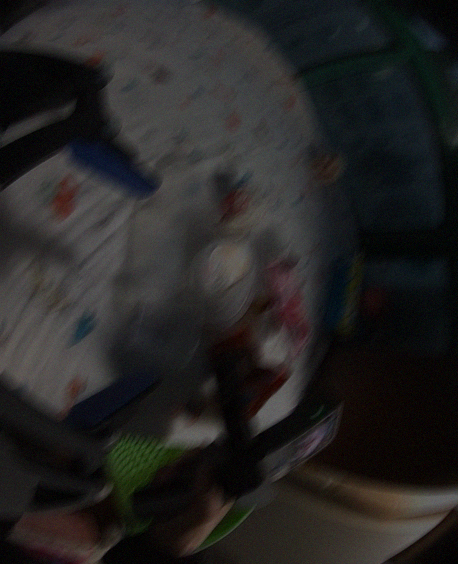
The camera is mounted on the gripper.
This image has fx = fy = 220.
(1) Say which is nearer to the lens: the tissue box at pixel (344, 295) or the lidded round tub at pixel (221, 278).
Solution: The lidded round tub.
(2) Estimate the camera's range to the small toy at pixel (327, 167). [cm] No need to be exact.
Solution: 43 cm.
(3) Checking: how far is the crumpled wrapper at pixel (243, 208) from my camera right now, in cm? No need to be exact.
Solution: 24 cm.
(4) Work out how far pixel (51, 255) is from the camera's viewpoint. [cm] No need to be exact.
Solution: 14 cm.
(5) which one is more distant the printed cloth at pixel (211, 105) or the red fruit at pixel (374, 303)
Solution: The red fruit.
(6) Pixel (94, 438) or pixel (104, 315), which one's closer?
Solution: Pixel (94, 438).
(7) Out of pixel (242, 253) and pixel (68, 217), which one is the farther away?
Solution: Pixel (242, 253).
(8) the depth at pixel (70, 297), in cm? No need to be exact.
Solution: 15 cm.
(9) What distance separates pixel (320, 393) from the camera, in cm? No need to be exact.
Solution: 16 cm.
